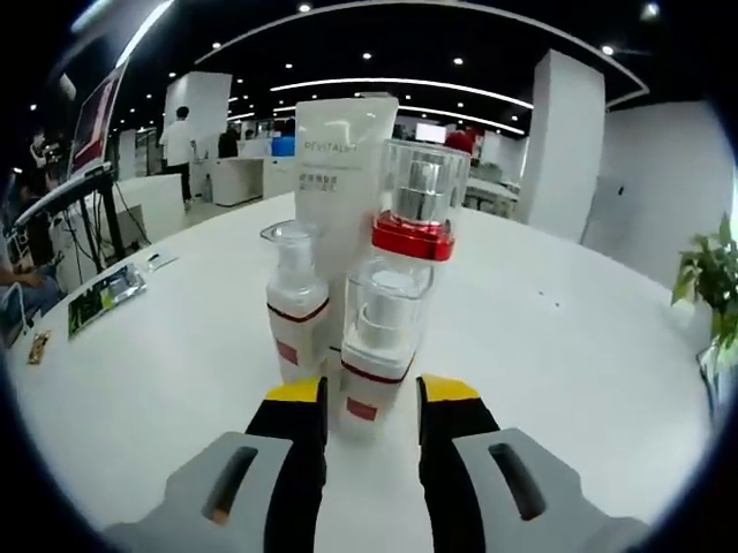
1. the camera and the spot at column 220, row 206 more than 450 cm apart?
No.
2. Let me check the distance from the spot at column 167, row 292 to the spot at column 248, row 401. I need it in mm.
roughly 202 mm
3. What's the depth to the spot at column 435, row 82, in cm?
The spot at column 435, row 82 sits about 354.9 cm away.
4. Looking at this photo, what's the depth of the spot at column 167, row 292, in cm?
The depth is 22.8 cm.
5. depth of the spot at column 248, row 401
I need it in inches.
Maybe 5.6 in.
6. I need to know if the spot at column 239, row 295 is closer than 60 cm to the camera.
Yes.
